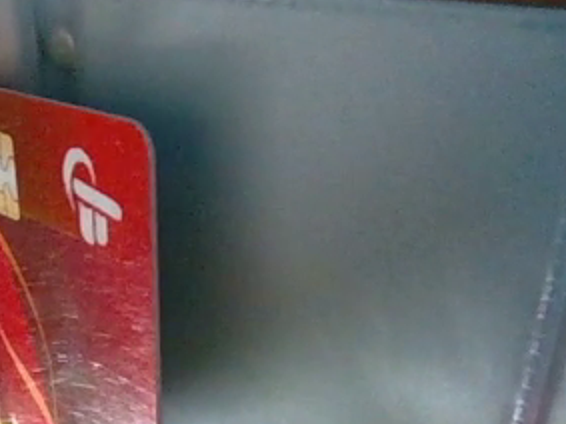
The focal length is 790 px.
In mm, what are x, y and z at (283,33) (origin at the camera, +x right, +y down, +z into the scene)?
(0, -19, 83)

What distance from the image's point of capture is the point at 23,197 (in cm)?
9.4

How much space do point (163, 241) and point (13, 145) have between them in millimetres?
22

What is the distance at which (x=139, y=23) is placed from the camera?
0.089 m

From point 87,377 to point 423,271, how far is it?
0.044m

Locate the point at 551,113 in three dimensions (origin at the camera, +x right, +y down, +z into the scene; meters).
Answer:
(0.024, -0.009, 0.077)

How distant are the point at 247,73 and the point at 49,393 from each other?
5.2 centimetres

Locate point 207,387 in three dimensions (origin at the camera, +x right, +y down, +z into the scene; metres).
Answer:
(-0.010, 0.023, 0.104)

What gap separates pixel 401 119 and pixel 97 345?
0.045 metres

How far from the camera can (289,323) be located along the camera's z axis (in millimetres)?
95

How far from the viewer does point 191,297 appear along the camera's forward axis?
100mm

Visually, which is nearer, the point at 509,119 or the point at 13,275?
the point at 509,119

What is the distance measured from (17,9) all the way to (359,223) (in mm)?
48

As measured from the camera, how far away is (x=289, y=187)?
8.9 cm

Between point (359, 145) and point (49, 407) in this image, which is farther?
point (49, 407)

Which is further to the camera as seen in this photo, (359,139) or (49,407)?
(49,407)

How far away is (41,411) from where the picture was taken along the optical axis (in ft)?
0.351

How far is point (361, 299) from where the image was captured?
0.090 metres

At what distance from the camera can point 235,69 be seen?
0.283 ft

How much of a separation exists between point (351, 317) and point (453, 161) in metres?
0.022

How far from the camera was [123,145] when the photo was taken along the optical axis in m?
0.081
